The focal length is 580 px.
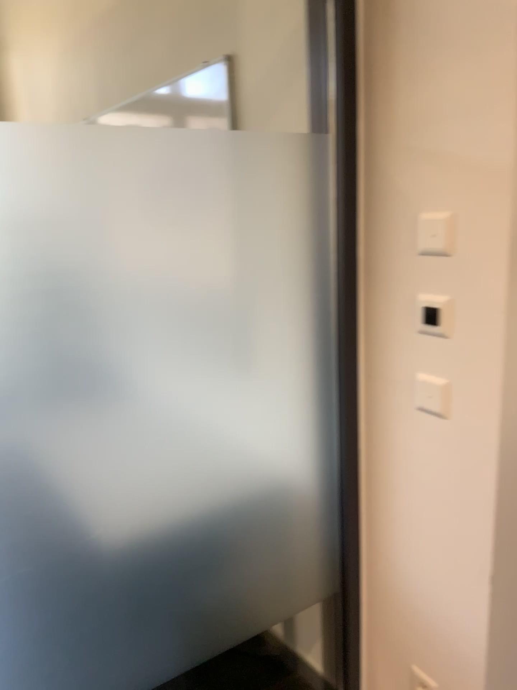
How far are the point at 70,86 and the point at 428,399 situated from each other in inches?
107

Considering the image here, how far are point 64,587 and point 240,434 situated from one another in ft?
1.60

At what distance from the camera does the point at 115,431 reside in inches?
46.7

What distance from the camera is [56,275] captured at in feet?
3.52

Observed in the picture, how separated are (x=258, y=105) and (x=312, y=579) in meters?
1.38

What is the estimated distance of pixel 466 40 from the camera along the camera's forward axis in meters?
1.12

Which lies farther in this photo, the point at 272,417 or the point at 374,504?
the point at 374,504

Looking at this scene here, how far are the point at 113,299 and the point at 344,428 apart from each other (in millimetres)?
731

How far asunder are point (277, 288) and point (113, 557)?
70 centimetres

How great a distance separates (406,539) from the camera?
1.49 meters

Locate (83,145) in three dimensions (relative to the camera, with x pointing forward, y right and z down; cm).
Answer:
(107, -32, -35)

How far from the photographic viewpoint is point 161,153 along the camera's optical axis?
1.15 m

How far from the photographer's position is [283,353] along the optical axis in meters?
1.40

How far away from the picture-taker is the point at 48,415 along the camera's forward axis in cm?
111

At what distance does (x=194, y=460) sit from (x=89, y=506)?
25cm

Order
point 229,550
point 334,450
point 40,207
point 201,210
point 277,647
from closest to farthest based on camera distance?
1. point 40,207
2. point 201,210
3. point 229,550
4. point 334,450
5. point 277,647

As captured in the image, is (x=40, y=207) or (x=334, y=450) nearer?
(x=40, y=207)

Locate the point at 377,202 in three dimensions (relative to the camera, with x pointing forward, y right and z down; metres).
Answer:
(1.39, 0.29, -0.33)

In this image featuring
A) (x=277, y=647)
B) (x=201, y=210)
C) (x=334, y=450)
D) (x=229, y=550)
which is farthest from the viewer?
(x=277, y=647)

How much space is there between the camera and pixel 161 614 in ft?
4.29

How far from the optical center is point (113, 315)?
3.76 feet

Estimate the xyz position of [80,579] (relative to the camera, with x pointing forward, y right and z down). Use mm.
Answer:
(1198, -366, 502)

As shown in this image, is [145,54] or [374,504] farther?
[145,54]
